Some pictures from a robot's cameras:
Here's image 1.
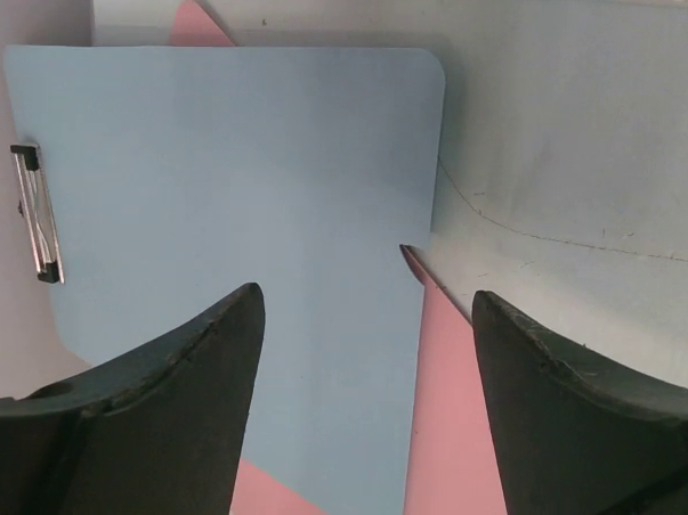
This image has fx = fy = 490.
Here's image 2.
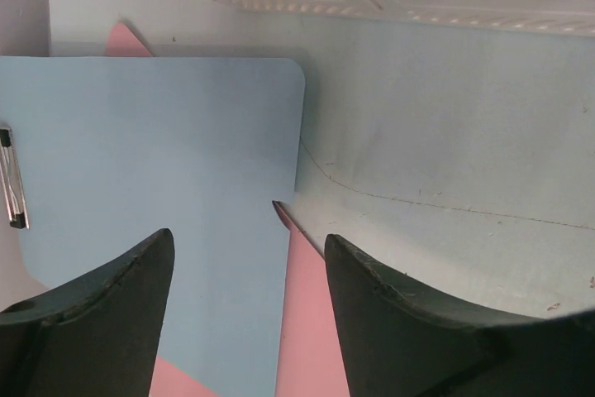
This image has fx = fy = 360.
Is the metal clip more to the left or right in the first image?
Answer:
Left
